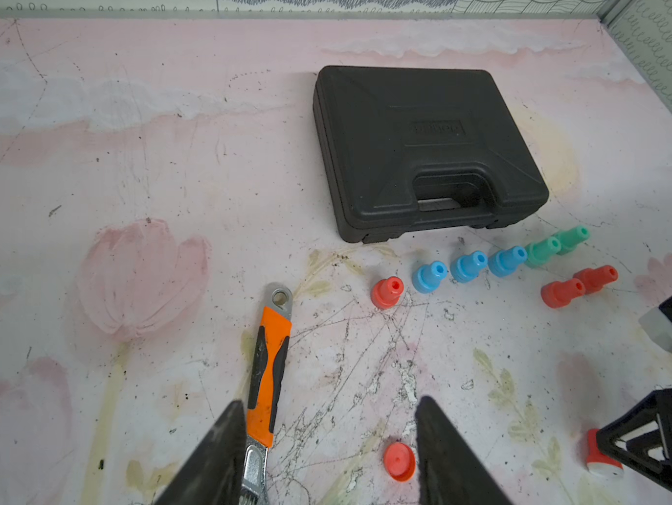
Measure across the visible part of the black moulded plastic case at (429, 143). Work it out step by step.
True span ≈ 18.5 cm
Edge pixels: (420, 68), (440, 228)
Span in the image = √((440 − 420)² + (228 − 68)²) = 161 px
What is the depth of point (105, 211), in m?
0.32
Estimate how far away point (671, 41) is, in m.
0.64
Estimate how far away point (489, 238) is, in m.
0.40
